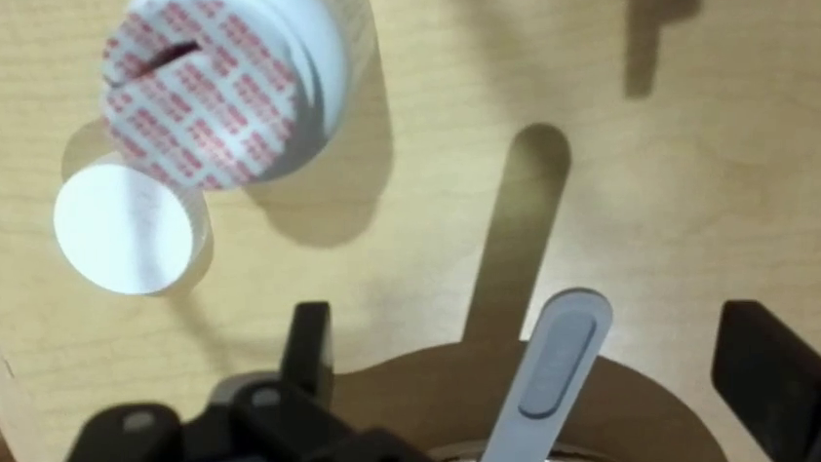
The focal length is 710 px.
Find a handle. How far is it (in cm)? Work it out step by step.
Position in the image: (550, 372)
Opposite edges: (514, 379), (572, 406)
Apparent size = sqrt((572 - 514)^2 + (406 - 379)^2) = 64 px
True size: about 1.9 cm
Distance from the camera = focal length * true size / apparent size = 710 * 1.9 / 64 = 21.1 cm
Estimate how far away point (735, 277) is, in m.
0.232
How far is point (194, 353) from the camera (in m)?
0.258
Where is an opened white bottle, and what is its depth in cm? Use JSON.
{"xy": [224, 81], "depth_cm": 13.1}
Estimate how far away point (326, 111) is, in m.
0.147
